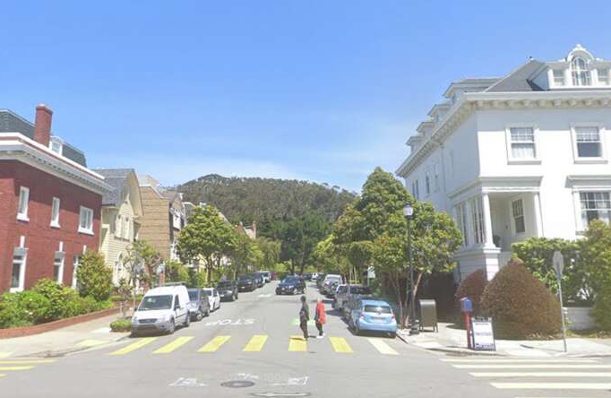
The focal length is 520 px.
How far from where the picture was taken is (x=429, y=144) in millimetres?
36363

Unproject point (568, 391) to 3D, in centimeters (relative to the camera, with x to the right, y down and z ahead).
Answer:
(527, 384, 1074)

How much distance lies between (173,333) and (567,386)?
15.9 meters

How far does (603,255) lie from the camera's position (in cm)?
2026

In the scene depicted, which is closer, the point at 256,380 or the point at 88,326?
the point at 256,380

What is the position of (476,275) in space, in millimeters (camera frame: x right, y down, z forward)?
(7978, 3562, 24791)

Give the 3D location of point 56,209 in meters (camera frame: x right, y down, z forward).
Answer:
(-14.86, 0.60, 30.97)

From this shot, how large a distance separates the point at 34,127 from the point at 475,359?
2783cm

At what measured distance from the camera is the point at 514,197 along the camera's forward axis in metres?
29.0

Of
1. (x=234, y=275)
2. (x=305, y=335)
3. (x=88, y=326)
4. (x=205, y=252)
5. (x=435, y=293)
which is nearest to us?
(x=305, y=335)

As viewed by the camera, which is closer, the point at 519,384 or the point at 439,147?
the point at 519,384

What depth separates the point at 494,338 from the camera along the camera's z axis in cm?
1996

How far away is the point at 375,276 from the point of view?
134 feet

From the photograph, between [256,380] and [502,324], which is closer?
[256,380]

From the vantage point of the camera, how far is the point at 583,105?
27.7 m

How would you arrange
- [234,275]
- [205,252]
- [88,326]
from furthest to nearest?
[234,275] → [205,252] → [88,326]

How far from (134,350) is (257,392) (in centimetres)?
867

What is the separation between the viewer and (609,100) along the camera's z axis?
27.5 meters

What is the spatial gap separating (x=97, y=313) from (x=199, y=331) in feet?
30.0

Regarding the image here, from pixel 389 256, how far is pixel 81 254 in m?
20.1

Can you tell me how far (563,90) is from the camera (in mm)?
27450

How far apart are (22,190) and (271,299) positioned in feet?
71.8

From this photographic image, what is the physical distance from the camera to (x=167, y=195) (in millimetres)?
61259
